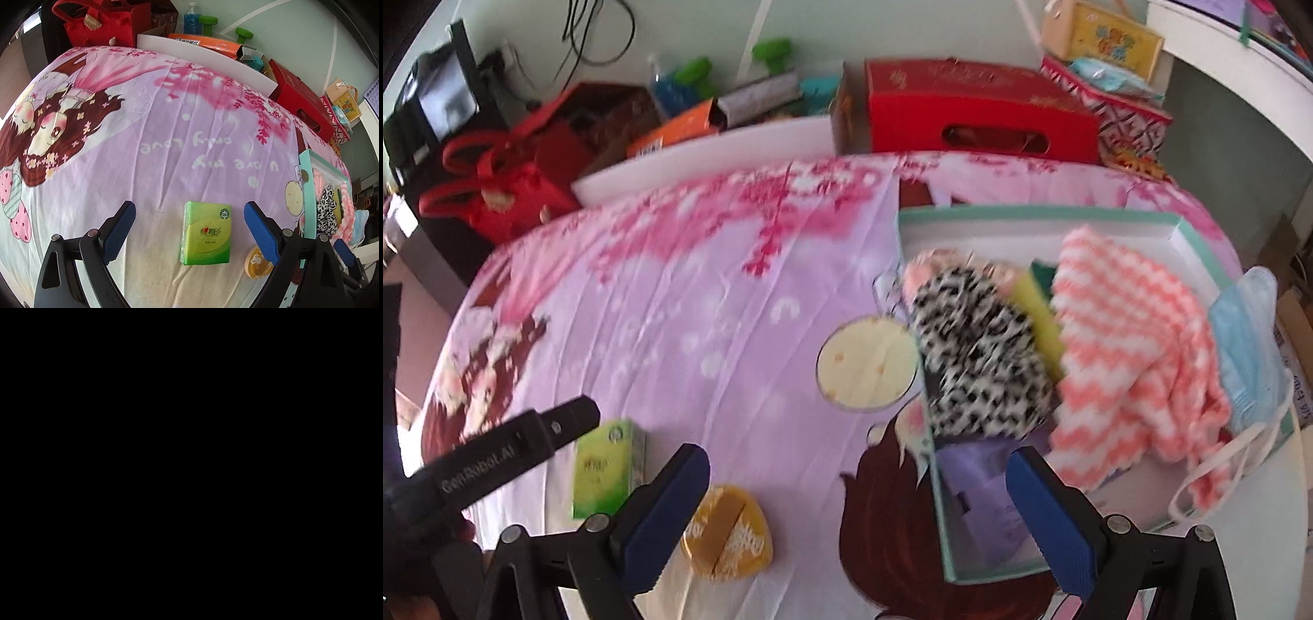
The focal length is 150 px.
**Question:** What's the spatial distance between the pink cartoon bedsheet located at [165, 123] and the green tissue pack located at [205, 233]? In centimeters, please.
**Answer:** They're about 14.7 cm apart.

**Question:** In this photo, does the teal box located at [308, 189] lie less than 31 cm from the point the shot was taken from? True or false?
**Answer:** True

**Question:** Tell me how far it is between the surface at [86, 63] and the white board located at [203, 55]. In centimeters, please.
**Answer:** About 28.7 cm, straight-line.

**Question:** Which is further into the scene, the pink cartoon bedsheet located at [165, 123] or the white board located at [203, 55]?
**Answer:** The farther one is the white board.

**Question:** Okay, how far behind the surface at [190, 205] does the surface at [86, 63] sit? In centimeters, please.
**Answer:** Looks like 7.9 cm.

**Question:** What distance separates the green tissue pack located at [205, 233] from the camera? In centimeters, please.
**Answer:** Depth: 12.5 cm.

